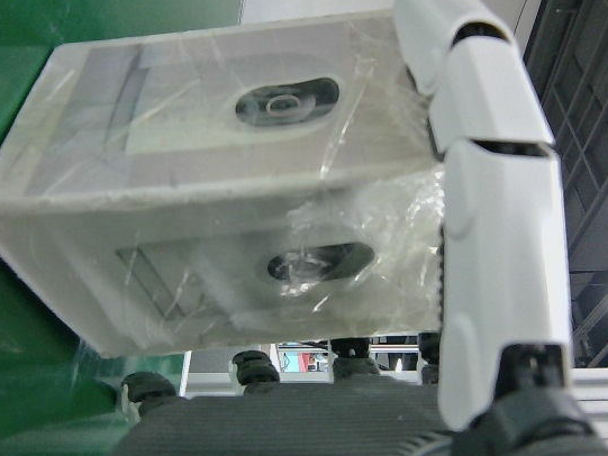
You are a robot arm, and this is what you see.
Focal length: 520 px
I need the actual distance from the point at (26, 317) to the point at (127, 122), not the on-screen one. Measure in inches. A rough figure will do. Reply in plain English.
About 3 inches, straight-line.
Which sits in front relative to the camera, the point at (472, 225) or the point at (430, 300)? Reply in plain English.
Closer: the point at (472, 225)
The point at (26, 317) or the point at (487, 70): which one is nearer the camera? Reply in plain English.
It looks like the point at (487, 70) is nearer.
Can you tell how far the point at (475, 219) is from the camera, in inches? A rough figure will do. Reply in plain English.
The depth is 3 inches.
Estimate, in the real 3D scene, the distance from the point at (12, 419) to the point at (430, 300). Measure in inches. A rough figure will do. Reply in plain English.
The distance is about 5 inches.
